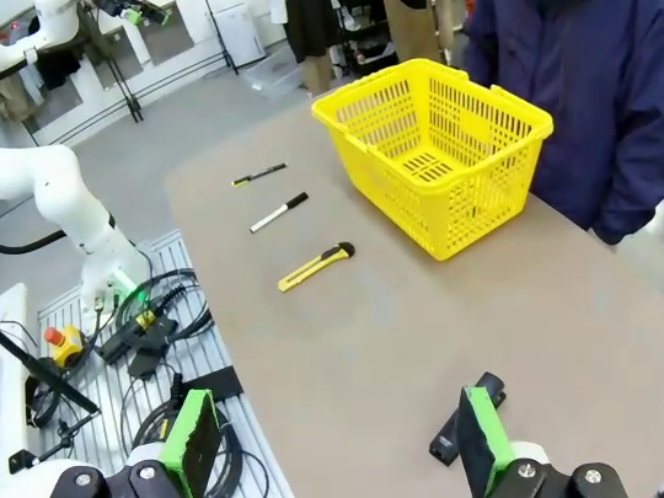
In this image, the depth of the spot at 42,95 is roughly 329 cm.
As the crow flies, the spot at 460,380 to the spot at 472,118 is 43 cm.
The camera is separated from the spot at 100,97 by 366 cm.
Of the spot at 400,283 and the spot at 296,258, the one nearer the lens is the spot at 400,283.
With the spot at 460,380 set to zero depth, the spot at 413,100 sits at 28 cm.
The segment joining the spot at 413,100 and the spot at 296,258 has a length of 38 cm.
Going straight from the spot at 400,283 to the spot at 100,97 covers 402 cm.
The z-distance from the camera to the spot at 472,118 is 72 cm.
